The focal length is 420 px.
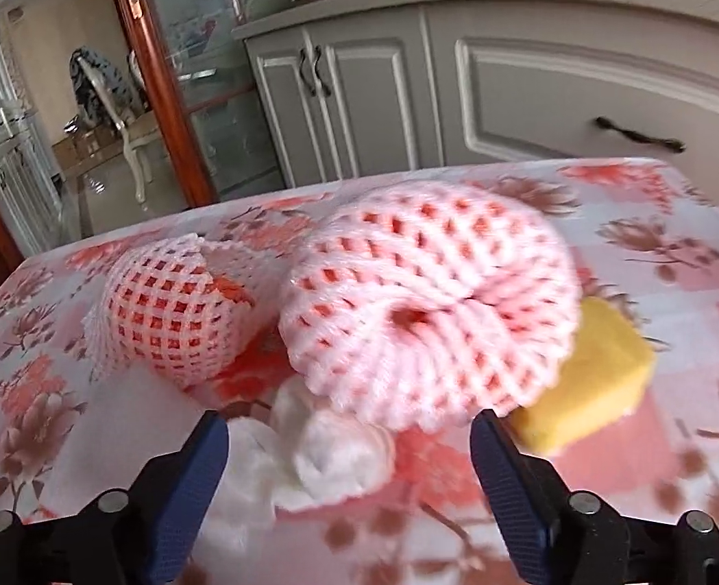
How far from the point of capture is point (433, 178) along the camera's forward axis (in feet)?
1.20

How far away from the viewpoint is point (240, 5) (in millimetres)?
1236

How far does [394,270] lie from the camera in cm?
11.7

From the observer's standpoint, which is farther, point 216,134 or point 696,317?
point 216,134

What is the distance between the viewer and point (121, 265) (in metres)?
0.19

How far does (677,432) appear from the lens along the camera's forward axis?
0.14 m

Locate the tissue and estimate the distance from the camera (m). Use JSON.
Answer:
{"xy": [326, 457], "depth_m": 0.124}

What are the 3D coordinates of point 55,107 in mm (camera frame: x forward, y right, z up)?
(3885, -3737, 2365)

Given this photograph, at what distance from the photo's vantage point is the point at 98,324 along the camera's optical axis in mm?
191

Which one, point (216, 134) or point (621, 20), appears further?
point (216, 134)

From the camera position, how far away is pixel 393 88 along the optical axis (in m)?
0.77

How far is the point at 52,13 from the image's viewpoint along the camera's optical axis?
10.760 feet

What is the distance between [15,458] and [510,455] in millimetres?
285

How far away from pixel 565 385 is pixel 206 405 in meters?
0.17

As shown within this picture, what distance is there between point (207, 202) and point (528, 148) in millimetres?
1152

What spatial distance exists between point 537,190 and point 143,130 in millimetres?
2609

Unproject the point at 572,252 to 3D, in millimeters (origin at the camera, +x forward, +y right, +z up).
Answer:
(251, 139, 28)

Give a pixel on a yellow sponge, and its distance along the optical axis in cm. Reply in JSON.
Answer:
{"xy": [587, 388], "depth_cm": 13.6}

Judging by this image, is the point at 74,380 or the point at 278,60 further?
the point at 278,60
